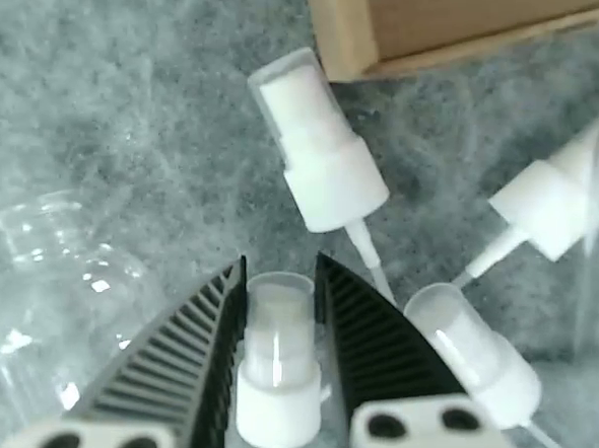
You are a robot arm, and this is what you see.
What's the depth to point (586,429)? 15.0 centimeters
does the camera sit more than 9 centimeters from point (567,371)
Reply YES or NO. YES
Tell me the distance between the camera and point (521,339). 14.2 centimeters
Which is the far one, point (67,441) or point (380,177)? point (380,177)
Quick sanity check: point (282,381) more than 7 centimeters out from the camera? Reply YES or NO. YES
If you measured straight from point (67,441) to point (567,371) with a ruler, what would you get? 14.1 centimeters
Give the depth of point (576,102) relative to the camera. 12.2 centimeters
